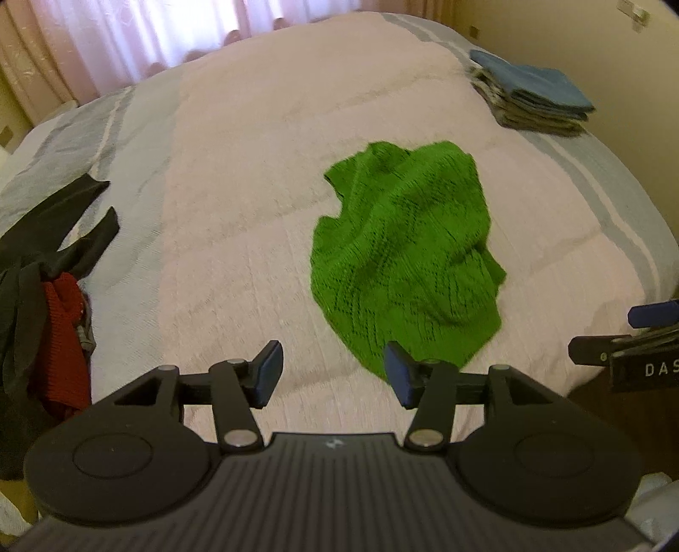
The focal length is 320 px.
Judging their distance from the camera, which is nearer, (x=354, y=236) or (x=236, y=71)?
(x=354, y=236)

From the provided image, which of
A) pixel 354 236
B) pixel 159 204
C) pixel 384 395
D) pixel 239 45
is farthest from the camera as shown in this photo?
pixel 239 45

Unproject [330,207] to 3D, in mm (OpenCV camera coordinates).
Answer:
(-12, -123, 536)

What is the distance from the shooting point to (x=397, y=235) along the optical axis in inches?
17.33

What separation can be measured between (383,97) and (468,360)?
62.8 cm

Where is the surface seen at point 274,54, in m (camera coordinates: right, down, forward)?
(-0.202, -0.728, 0.840)

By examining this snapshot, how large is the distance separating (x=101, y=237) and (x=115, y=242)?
0.045 metres

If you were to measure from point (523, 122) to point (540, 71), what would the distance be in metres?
0.216

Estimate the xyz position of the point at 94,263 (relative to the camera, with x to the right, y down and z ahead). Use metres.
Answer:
(-0.501, -0.033, 0.525)

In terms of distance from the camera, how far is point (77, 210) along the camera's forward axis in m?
0.591

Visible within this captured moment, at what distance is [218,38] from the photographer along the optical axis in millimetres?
1160

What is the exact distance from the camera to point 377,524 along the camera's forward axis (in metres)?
0.042

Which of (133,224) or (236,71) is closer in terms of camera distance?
(133,224)

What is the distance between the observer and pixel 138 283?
497 mm

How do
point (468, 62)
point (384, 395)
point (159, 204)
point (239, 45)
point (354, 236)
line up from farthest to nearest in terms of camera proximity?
1. point (239, 45)
2. point (468, 62)
3. point (159, 204)
4. point (354, 236)
5. point (384, 395)

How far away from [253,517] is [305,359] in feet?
1.228

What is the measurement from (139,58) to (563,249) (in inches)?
68.83

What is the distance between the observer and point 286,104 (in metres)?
0.697

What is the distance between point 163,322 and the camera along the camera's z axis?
17.85 inches

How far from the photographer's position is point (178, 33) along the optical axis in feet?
3.382

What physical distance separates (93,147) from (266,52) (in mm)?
633

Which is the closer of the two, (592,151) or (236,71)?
(592,151)

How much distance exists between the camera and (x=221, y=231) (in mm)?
529
